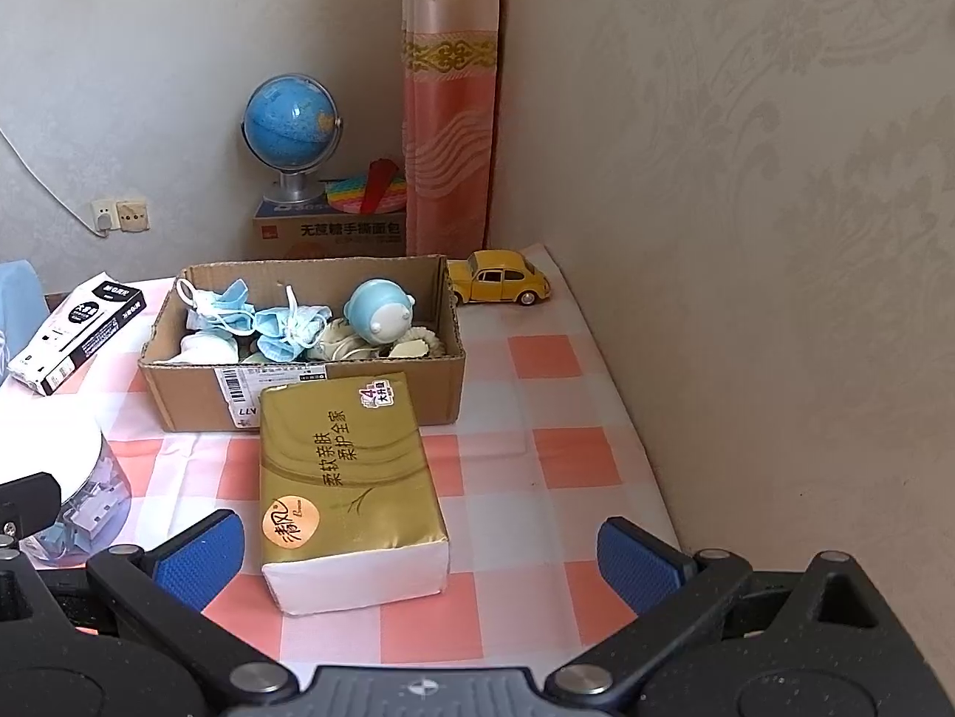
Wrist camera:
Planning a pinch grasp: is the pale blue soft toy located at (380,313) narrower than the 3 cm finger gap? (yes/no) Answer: no
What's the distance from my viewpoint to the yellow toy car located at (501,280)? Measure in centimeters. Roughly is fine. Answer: 51 cm
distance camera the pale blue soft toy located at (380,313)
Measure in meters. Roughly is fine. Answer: 0.39 m
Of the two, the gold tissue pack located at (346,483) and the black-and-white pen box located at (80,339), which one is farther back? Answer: the black-and-white pen box
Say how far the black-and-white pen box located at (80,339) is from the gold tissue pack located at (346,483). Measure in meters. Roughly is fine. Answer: 0.35 m
